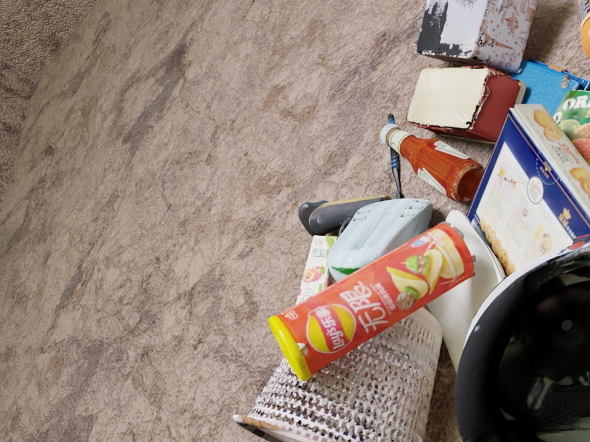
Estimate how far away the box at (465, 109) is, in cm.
80.9
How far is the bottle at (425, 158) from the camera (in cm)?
86.1
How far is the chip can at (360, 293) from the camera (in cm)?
63.1
